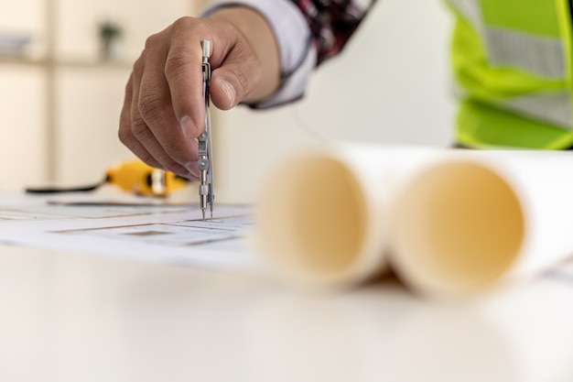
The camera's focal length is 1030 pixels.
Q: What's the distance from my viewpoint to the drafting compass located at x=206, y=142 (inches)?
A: It's 29.7 in away.
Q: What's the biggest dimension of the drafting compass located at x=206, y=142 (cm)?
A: It's about 13.0 cm long.
